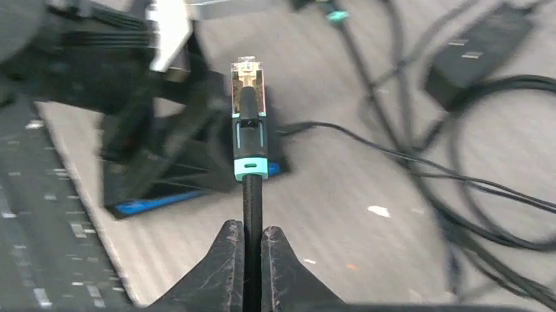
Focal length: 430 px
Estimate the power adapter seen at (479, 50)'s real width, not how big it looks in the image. 35 mm
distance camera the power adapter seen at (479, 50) 296 mm
